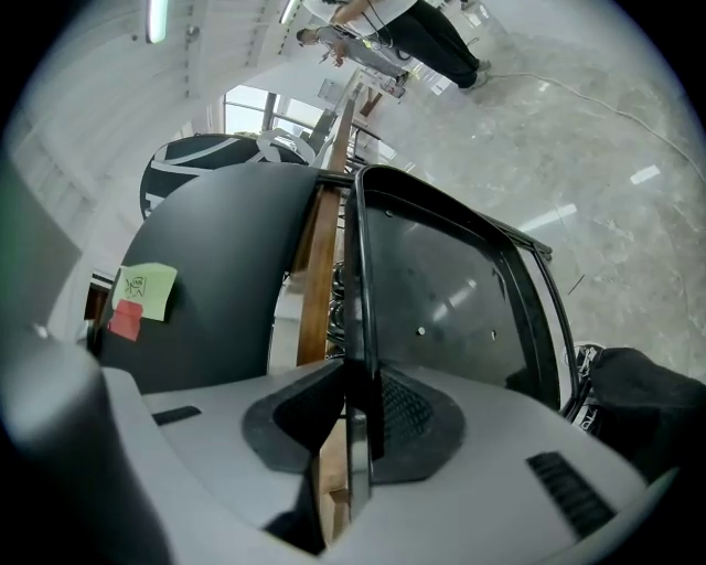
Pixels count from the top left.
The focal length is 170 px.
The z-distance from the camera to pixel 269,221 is 17 centimetres.
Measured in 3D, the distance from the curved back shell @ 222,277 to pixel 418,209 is 23 centimetres.
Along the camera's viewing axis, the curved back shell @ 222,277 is 14 centimetres out.
